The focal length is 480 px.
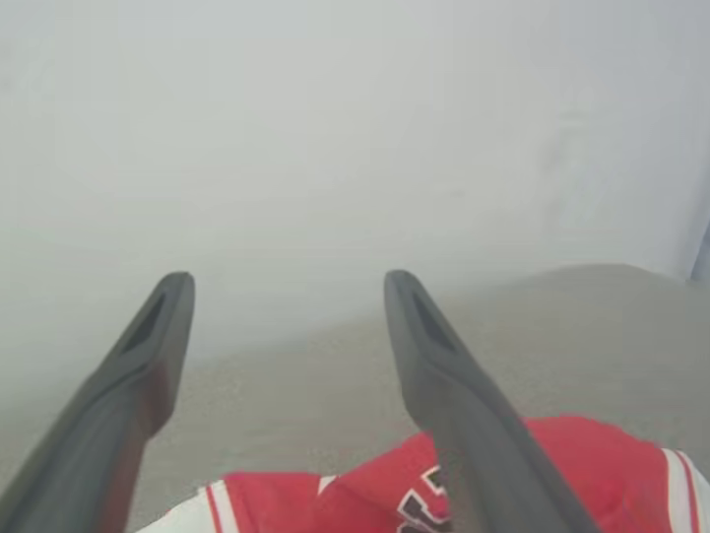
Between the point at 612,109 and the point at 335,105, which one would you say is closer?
the point at 335,105

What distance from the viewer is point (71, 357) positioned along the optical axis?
51.8 centimetres

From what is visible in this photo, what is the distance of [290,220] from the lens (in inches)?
22.50

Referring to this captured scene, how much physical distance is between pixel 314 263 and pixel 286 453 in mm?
302

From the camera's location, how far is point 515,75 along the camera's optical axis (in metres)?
0.631

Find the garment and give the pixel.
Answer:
(348, 532)

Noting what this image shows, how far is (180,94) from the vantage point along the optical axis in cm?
46.5

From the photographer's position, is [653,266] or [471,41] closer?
[471,41]

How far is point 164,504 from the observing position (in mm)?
293

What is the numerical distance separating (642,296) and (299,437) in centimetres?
46.7

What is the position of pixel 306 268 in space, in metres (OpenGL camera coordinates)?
(-0.061, -0.002, -0.607)

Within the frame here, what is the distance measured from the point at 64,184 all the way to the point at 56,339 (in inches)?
6.95

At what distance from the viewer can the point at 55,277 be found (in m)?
0.478

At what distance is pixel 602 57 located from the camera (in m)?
0.681

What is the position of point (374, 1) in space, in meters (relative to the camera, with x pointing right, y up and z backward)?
(0.021, 0.288, -0.515)

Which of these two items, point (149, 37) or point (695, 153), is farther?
point (695, 153)

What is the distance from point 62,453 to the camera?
6.1 centimetres

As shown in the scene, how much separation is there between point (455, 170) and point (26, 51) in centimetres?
50.1
